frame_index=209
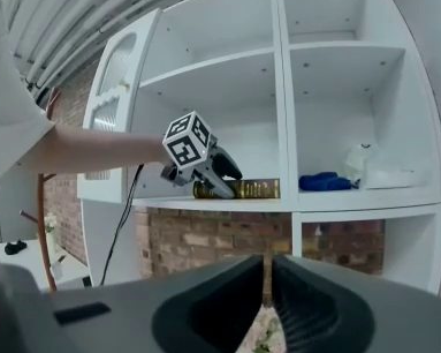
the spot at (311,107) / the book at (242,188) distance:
34.7 cm
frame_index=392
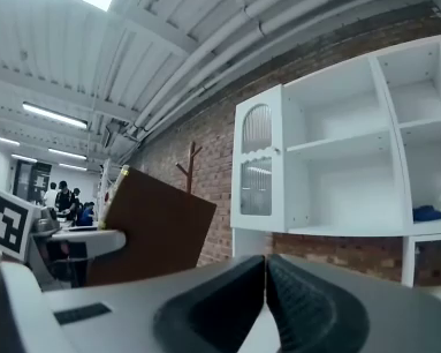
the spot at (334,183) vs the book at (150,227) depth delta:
42.2 cm
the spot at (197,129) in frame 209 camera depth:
34.6 cm
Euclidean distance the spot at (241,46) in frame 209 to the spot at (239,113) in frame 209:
29.9 cm
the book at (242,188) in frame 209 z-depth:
39.6 cm
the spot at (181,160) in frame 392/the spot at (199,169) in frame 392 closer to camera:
the spot at (199,169) in frame 392
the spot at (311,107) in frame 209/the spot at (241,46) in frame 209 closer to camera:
the spot at (311,107) in frame 209
